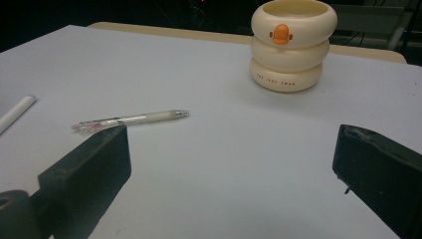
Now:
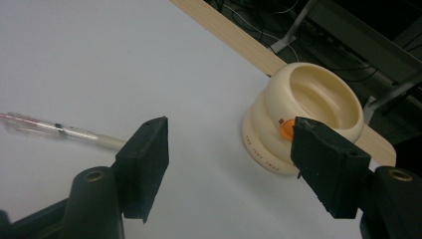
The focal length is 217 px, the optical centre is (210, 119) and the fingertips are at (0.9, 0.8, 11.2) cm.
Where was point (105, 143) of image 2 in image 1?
[153, 118]
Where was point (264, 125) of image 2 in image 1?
[263, 53]
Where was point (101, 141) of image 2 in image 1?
[149, 118]
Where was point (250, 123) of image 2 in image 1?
[254, 63]
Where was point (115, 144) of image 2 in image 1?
[163, 116]
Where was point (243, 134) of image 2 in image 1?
[255, 77]
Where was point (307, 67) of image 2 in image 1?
[273, 2]
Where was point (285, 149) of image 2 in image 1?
[289, 58]
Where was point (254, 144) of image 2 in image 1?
[265, 75]
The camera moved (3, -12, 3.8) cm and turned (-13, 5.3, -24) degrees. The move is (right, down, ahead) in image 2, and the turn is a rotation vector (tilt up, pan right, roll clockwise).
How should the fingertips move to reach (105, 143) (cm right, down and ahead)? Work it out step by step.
Same point in image 1: (153, 118)
Lens distortion: small
Corrected for the turn = (153, 118) rotated by (13, -5.3, 24) degrees = (145, 39)
Parallax in y = 39 - 143 = -104 px
Pixels from centre = 39 - 119 = -80 px
Depth = (focal length * move down - pixels from centre * move ahead) / parallax = (217 * (-12) - (-80) * 3.8) / (-104) = (-2604 - (-304)) / (-104) = -2300 / (-104) = 22.1 cm
Right of the camera = (x - centre x) * depth / focal length = (105 - 210) * 22.1 / 217 = -10.7 cm
Down from the camera = (y - centre y) * depth / focal length = (143 - 119) * 22.1 / 217 = 2.4 cm
From the fingertips = (right, down, depth) - fingertips = (-10.7, 2.4, 22.1) - (0.9, 0.8, 11.2) = (-11.6, 1.6, 10.9) cm
Between the fingers? no
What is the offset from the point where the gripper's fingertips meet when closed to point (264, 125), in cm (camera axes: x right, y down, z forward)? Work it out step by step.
Same point in image 1: (263, 53)
Lens distortion: small
Corrected for the turn = (263, 53) rotated by (13, -5.3, 24) degrees = (280, 24)
Parallax in y = 24 - 125 = -101 px
Pixels from centre = 24 - 119 = -95 px
Depth = (focal length * move down - pixels from centre * move ahead) / parallax = (217 * (-12) - (-95) * 3.8) / (-101) = (-2604 - (-361)) / (-101) = -2243 / (-101) = 22.2 cm
Right of the camera = (x - centre x) * depth / focal length = (264 - 210) * 22.2 / 217 = 5.5 cm
Down from the camera = (y - centre y) * depth / focal length = (125 - 119) * 22.2 / 217 = 0.6 cm
From the fingertips = (right, down, depth) - fingertips = (5.5, 0.6, 22.2) - (0.9, 0.8, 11.2) = (4.6, -0.2, 11.0) cm
Between the fingers? no
